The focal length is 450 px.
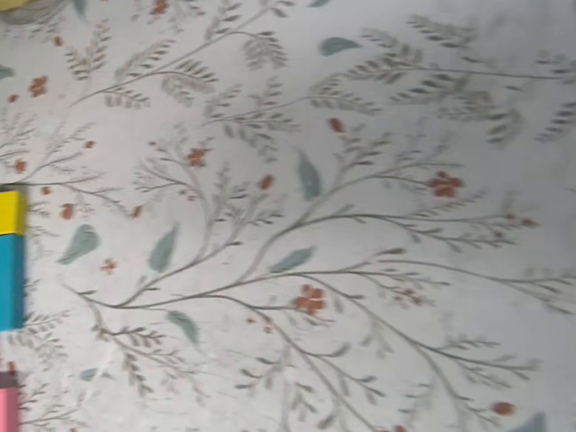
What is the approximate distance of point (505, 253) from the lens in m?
0.259

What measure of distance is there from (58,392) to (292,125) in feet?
0.703

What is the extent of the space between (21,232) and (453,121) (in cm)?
27.4

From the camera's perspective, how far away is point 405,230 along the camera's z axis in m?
0.264

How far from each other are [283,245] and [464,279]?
0.090m

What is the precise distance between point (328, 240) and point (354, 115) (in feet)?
0.233

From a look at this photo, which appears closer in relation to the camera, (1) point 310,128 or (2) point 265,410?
(2) point 265,410

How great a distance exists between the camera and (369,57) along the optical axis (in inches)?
11.28

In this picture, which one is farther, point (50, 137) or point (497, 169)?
point (50, 137)

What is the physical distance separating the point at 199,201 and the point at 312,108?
0.282 ft

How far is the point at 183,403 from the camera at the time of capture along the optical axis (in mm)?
251

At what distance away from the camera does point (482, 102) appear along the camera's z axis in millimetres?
276

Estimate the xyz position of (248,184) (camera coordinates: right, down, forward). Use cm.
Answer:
(-2.6, -1.8, 27.6)

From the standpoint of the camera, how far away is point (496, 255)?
259 mm

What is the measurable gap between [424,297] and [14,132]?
0.290 meters

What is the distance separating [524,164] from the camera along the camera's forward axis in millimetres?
267

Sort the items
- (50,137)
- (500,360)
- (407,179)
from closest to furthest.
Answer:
1. (500,360)
2. (407,179)
3. (50,137)

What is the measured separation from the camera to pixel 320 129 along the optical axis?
28.0cm

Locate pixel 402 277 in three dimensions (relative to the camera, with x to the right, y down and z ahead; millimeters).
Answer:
(55, 29, 259)

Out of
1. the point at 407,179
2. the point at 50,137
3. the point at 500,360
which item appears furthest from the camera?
the point at 50,137

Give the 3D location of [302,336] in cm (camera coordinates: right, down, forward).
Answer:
(0.5, 6.1, 25.6)

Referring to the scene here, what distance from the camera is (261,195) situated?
0.274 m
